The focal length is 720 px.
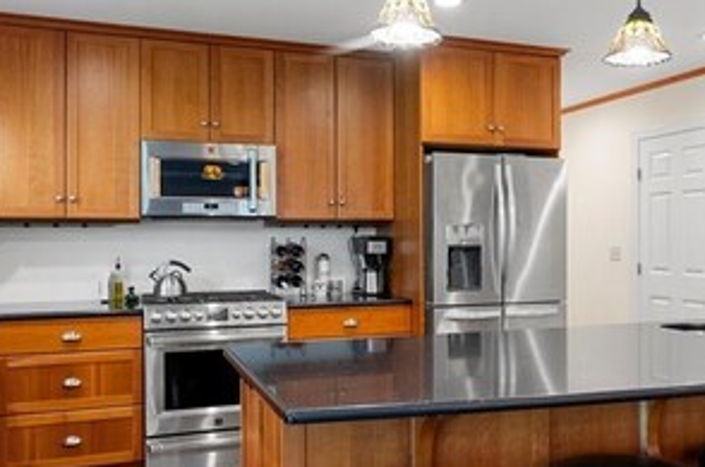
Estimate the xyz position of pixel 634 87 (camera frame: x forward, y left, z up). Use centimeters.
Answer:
(537, -212, 110)

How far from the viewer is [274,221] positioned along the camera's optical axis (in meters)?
4.37

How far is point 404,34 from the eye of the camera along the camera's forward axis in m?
2.04

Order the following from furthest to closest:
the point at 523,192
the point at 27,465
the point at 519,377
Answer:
the point at 523,192, the point at 27,465, the point at 519,377

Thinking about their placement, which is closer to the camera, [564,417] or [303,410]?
[303,410]

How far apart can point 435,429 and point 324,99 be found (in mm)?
2767

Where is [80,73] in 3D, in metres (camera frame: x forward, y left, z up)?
(3.91, 1.44, 0.86)

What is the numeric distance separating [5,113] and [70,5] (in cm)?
67

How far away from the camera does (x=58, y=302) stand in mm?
4097

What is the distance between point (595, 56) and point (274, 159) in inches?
83.5

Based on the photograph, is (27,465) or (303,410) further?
(27,465)

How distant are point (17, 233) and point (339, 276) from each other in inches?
74.8

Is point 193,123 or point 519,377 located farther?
point 193,123

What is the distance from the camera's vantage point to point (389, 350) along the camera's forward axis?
7.37 feet

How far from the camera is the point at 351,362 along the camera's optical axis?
80.8 inches

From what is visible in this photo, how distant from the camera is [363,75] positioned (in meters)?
4.41

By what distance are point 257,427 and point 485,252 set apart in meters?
2.32

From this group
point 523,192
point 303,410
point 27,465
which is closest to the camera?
point 303,410

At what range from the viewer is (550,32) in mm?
4021

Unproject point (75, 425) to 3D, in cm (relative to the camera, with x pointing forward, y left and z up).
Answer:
(363, 136, -95)

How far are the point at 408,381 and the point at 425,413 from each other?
0.76 ft

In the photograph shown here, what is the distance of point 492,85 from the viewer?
426 cm

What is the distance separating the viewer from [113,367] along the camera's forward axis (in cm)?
369
